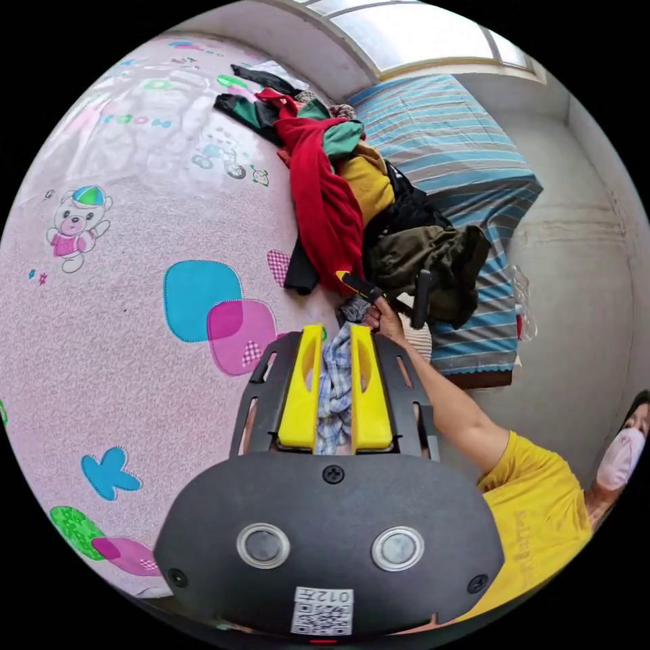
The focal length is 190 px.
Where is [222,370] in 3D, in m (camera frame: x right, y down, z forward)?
(-0.144, 0.055, 0.237)

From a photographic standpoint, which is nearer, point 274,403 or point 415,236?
point 274,403

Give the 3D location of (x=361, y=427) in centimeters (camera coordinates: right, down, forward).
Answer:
(1.3, 3.7, 6.7)

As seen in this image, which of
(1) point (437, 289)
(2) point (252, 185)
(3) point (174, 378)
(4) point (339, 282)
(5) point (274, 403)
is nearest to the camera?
(5) point (274, 403)

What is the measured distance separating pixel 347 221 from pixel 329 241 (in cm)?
7.6

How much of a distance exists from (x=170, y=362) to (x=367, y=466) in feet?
0.792

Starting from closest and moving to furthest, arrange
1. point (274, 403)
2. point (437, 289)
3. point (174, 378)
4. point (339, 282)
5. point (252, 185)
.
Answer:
point (274, 403)
point (174, 378)
point (252, 185)
point (339, 282)
point (437, 289)

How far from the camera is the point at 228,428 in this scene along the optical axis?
0.226 m

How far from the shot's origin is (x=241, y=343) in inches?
10.53

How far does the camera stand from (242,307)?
0.904ft

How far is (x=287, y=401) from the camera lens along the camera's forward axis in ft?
0.249

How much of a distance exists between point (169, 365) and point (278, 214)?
1.181 ft

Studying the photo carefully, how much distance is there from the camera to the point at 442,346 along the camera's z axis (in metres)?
0.841

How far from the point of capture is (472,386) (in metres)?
0.755

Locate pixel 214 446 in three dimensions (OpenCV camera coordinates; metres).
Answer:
(-0.152, 0.157, 0.204)

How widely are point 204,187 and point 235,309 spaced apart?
219 millimetres

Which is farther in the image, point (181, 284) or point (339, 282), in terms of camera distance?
point (339, 282)

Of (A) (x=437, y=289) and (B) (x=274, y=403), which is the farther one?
(A) (x=437, y=289)

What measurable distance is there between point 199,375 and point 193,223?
21.7cm

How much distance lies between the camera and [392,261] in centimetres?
58.3

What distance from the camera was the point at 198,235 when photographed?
22.0 cm

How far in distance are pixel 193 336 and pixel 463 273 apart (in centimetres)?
76.6

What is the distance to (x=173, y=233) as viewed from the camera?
7.44 inches
